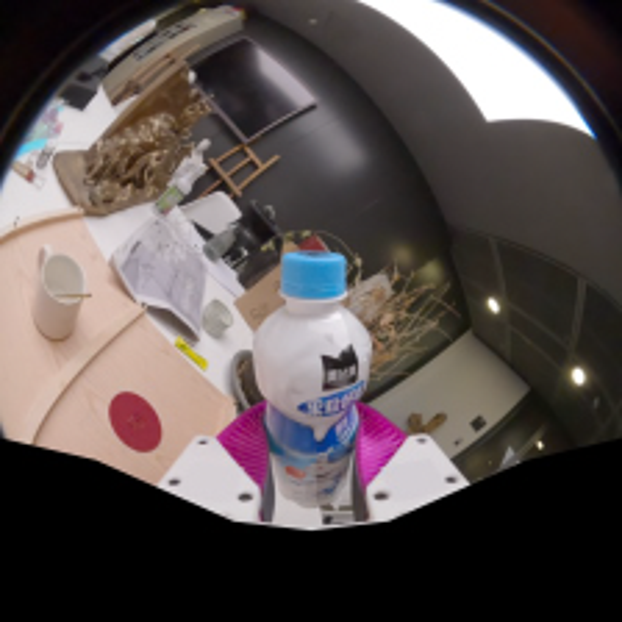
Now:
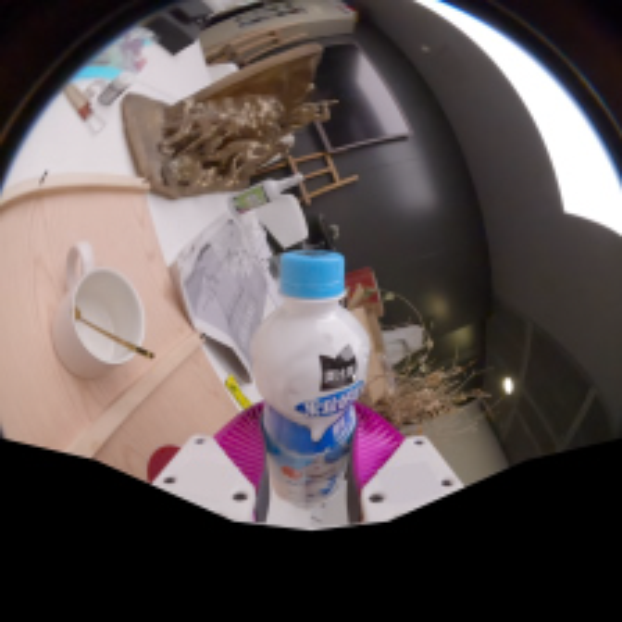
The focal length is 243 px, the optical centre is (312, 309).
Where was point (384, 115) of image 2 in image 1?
[288, 92]
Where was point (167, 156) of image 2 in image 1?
[91, 185]
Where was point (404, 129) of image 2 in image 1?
[310, 99]
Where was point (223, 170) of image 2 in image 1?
[140, 184]
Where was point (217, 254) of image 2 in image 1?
[149, 247]
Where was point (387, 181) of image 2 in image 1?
[308, 151]
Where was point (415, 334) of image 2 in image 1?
[380, 282]
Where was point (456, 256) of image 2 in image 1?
[397, 198]
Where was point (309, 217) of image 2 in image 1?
[242, 207]
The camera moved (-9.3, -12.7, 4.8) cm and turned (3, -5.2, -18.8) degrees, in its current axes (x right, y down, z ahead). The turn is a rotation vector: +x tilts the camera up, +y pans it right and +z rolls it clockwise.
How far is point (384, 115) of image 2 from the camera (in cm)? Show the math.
Same point in image 1: (288, 92)
Lens distortion: too large to triangulate
Depth ≈ 172.6 cm
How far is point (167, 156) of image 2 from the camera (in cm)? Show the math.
Same point in image 1: (91, 185)
Lens distortion: too large to triangulate
Depth ≈ 30.0 cm
